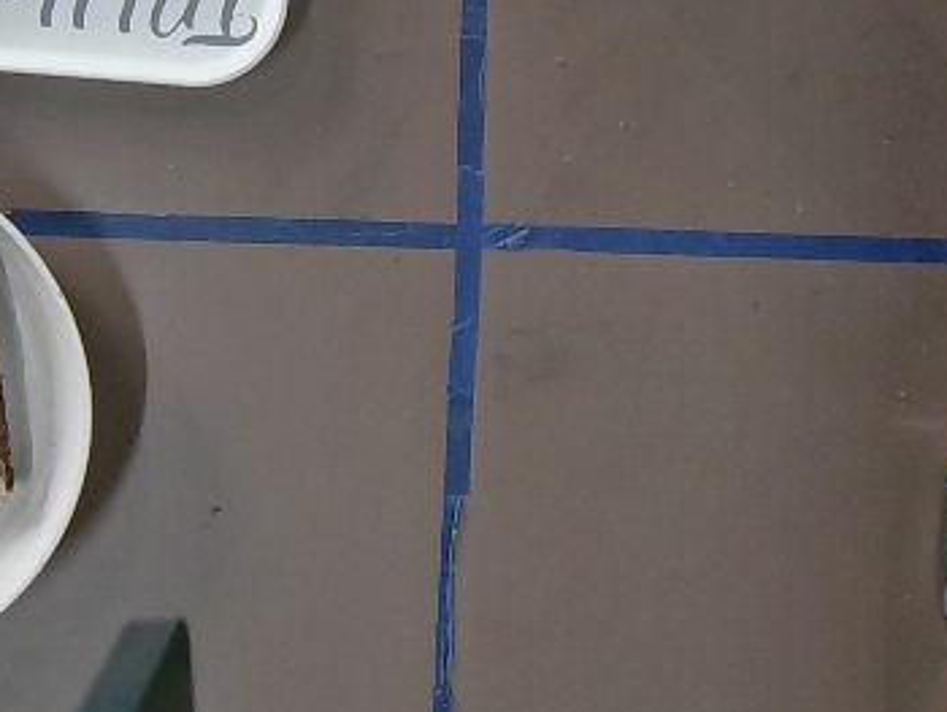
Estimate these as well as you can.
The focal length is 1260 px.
- approach-axis distance from the jaw tips to the round off-white plate at 50,469: 30.7 cm.
- the round off-white plate at 50,469 sideways distance from gripper: Left: 17.3 cm.
